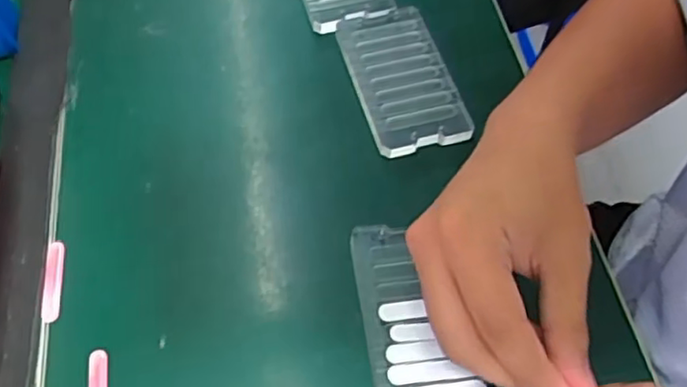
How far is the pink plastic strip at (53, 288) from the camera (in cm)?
39.7
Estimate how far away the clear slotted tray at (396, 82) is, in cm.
47.2
